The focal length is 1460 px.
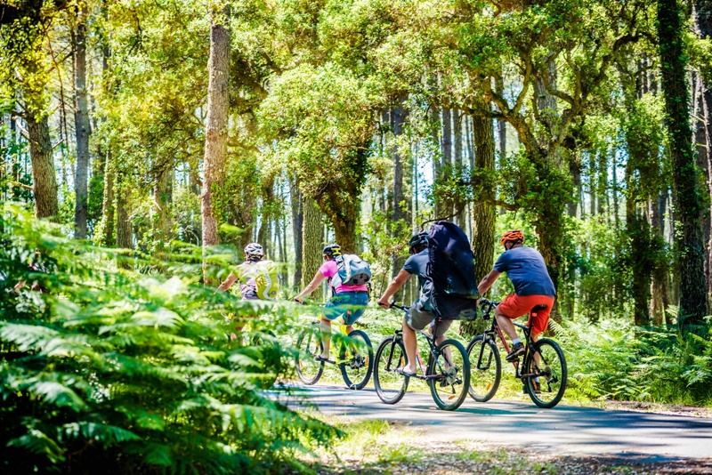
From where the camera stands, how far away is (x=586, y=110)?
1578 inches

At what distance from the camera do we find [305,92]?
38.8 metres

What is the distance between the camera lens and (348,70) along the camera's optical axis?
38.3 meters

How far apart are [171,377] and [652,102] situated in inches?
1884

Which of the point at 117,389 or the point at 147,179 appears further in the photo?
the point at 147,179

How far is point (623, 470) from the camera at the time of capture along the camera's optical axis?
11.3 metres

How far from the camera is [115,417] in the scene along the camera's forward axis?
28.0ft

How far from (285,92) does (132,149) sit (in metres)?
11.7

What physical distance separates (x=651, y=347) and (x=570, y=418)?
30.8 ft

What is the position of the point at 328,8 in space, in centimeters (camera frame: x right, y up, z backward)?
(-75, 635, -4044)

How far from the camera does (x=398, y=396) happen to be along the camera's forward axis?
2022cm

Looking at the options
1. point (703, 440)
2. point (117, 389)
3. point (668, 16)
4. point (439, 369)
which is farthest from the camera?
point (668, 16)

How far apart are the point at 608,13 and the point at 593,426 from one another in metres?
21.8

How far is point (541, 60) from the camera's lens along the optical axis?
3578 cm

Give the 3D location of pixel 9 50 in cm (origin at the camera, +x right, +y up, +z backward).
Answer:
(-543, 293, -2284)

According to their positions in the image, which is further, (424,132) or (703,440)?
(424,132)

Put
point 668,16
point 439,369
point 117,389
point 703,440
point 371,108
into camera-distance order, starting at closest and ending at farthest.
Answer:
point 117,389
point 703,440
point 439,369
point 668,16
point 371,108

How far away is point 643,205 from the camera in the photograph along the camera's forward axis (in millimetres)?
68187

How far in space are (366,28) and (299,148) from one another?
4.06 m

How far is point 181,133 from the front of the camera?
5237 cm

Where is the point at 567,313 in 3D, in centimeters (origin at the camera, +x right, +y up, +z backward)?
(865, -311, -5969)

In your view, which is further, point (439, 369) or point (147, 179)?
point (147, 179)

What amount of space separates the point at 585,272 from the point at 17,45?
44388 millimetres
